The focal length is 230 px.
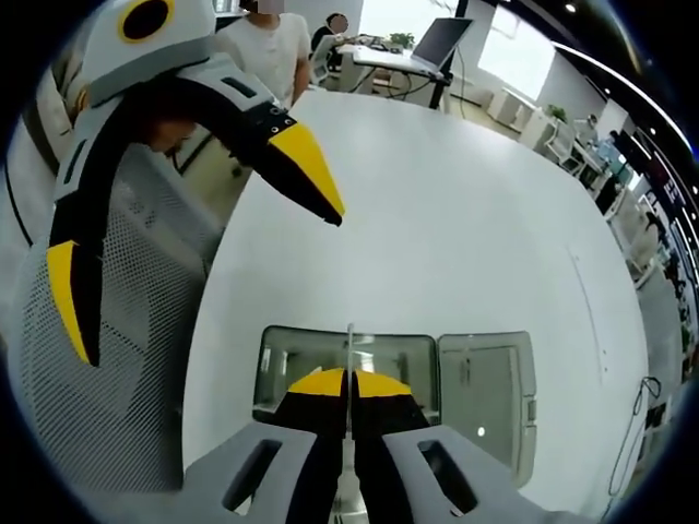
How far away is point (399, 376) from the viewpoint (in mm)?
172

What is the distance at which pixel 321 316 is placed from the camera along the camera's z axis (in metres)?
0.193

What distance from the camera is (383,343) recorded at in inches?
5.84

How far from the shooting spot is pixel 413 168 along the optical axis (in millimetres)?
324

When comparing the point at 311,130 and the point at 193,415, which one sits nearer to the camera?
the point at 193,415

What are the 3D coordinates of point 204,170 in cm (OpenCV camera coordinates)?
(-109.8, -72.7, 138.6)

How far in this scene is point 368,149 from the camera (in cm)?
33.9

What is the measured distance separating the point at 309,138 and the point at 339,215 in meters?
0.038

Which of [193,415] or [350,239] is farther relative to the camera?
[350,239]

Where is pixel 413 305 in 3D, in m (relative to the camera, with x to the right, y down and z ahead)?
(0.059, 0.036, 0.208)

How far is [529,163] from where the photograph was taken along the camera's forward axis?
1.530 ft

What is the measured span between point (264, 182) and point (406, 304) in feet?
0.744

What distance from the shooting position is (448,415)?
0.132 meters

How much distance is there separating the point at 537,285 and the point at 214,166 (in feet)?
6.265

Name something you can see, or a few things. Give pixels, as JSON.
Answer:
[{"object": "thin clear divider", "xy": [350, 355]}]

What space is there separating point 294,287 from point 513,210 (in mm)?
370

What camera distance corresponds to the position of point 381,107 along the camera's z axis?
46.0 cm

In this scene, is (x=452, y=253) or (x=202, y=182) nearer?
(x=452, y=253)
